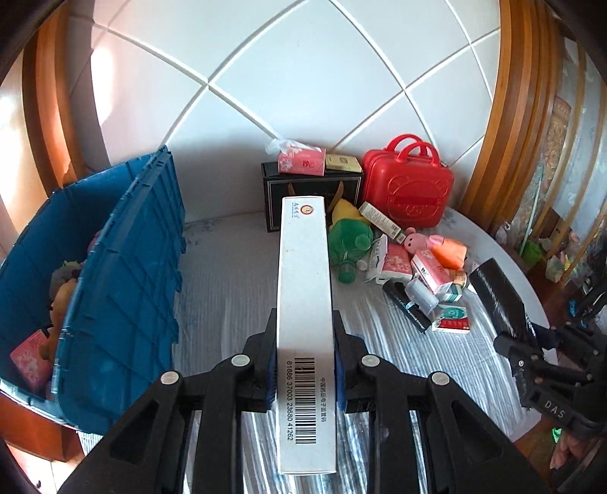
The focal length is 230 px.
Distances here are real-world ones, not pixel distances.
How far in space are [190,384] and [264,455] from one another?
363 millimetres

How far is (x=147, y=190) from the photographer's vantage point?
0.33 metres

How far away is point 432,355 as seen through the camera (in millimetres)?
423

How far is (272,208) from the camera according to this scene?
0.64m

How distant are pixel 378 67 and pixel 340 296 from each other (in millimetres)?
679

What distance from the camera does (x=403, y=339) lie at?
0.46 meters

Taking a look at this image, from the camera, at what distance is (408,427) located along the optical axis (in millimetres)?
47

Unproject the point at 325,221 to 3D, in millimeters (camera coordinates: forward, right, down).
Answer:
(118, 11, -18)

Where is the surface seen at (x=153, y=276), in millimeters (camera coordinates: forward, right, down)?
(311, -234, 30)

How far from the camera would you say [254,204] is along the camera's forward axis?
0.76 metres

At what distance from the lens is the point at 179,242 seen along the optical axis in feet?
1.56

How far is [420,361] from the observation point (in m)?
0.42

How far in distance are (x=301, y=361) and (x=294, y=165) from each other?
1.787ft

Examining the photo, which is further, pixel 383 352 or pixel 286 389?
pixel 383 352

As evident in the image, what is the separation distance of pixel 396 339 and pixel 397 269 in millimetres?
168

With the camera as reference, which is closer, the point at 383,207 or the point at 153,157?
the point at 153,157

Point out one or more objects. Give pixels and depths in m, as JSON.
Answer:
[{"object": "big blue plastic crate", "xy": [125, 288], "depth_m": 0.221}, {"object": "white tiled wall", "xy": [303, 76], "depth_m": 0.503}, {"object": "barcode", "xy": [305, 400], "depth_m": 0.080}, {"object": "green plush toy", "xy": [347, 237], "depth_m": 0.562}, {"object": "black plastic-wrapped roll", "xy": [497, 292], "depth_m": 0.150}, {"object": "red plastic toy suitcase", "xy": [408, 190], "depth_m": 0.603}]
